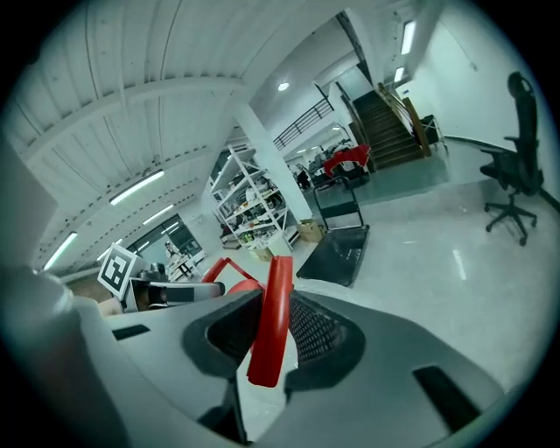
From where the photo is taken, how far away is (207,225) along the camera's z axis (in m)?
5.936

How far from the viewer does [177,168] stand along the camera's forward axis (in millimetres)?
2806

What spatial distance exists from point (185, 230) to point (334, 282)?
6471 millimetres

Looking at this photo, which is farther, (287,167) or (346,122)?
(346,122)

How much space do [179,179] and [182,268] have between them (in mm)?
3445

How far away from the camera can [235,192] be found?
2.547 metres

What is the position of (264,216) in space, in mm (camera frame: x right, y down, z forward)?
(-197, -176, 2201)

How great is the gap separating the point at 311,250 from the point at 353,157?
5.991 feet

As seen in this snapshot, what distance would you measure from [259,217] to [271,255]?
69.0cm

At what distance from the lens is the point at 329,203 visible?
2.642 m

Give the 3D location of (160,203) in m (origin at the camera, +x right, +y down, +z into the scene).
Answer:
(-4.191, -0.860, 3.853)

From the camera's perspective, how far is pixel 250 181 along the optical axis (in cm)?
195.7

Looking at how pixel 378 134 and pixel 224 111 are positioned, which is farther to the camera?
pixel 378 134

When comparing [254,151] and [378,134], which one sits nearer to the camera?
[254,151]

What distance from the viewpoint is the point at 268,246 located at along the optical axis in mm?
2058

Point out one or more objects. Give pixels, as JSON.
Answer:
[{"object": "handle", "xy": [269, 319]}]

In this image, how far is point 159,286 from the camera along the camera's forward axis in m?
0.139

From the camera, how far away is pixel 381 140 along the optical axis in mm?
2679
